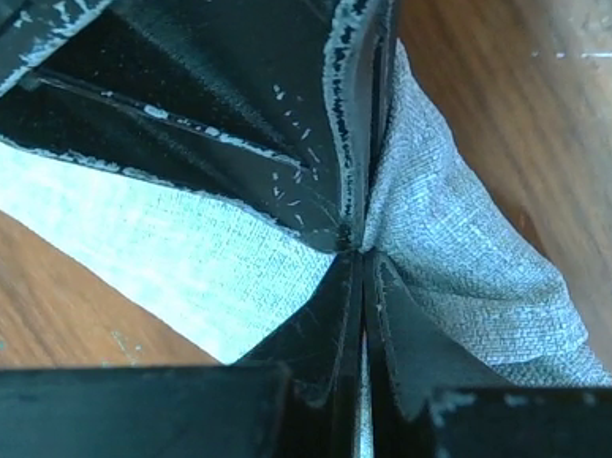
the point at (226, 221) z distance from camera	16 cm
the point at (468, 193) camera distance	13 cm
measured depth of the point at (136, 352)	19 cm
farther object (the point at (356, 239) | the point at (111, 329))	The point at (111, 329)
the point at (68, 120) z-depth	11 cm
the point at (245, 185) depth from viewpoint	13 cm
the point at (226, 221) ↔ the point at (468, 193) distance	6 cm
